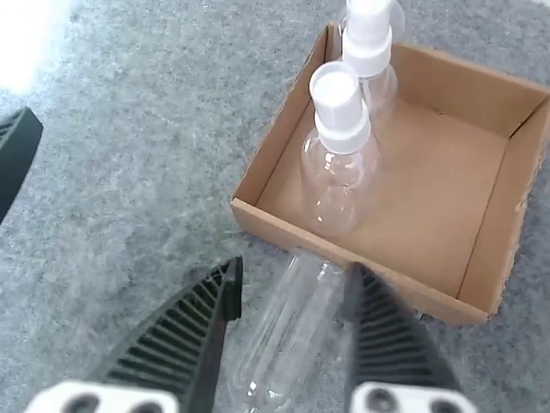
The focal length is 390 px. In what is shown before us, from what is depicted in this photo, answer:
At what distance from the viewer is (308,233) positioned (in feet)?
0.713

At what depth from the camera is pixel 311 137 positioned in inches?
7.91

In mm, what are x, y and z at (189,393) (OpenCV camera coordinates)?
(-19, 38, 79)

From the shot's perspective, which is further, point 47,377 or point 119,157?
point 119,157

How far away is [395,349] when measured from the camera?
91 millimetres

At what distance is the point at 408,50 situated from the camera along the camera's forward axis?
0.270 meters

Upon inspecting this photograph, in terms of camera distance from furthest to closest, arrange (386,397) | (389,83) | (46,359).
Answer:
(46,359)
(389,83)
(386,397)

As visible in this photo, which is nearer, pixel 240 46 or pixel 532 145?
pixel 532 145

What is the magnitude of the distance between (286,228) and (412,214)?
0.353ft

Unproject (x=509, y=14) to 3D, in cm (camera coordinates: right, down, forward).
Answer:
(20.2, -17.3, 34.6)

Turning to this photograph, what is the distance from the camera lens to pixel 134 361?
8.5 centimetres

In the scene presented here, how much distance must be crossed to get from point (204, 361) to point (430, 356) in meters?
0.052

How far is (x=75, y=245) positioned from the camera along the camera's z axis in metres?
0.281

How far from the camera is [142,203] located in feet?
0.957

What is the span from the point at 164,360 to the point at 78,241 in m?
0.231

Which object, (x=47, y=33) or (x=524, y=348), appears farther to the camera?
(x=47, y=33)

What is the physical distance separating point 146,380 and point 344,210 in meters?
0.181

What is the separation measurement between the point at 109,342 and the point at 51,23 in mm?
307

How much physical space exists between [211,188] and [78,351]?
0.460 feet

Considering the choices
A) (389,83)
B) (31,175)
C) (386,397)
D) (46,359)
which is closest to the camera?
(386,397)

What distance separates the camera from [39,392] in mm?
245

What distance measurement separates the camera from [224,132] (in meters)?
0.312

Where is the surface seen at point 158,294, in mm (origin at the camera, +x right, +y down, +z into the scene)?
(-85, 59, 265)
